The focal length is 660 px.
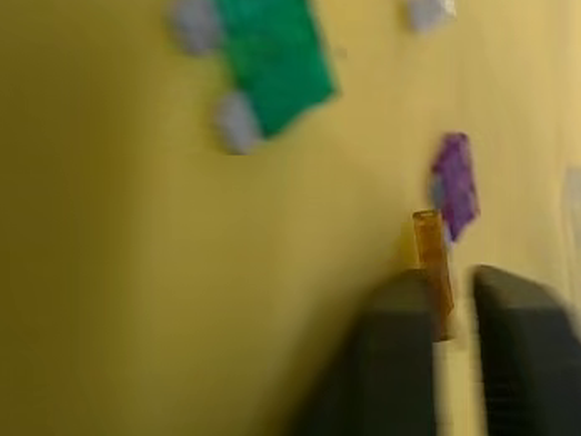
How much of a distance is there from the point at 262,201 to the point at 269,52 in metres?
0.016

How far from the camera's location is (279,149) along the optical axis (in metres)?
0.077

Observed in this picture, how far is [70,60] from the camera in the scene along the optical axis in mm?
52

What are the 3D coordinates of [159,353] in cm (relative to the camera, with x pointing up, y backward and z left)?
(-1.2, -5.8, 1.1)

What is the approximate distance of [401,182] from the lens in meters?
0.110

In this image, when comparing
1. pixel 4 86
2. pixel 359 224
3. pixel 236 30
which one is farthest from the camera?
pixel 359 224

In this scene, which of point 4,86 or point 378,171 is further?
point 378,171

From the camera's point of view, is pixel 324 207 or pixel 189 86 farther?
pixel 324 207

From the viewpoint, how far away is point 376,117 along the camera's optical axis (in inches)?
4.02

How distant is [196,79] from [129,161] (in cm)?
1.3

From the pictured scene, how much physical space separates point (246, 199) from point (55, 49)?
1.02 inches

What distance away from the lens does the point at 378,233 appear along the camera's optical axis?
0.099 m

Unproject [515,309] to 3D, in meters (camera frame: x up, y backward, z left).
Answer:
(-0.012, -0.080, -0.028)

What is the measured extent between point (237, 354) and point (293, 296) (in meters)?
0.012

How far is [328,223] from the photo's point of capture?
0.085 metres

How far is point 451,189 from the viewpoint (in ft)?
0.413

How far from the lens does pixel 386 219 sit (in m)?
0.102
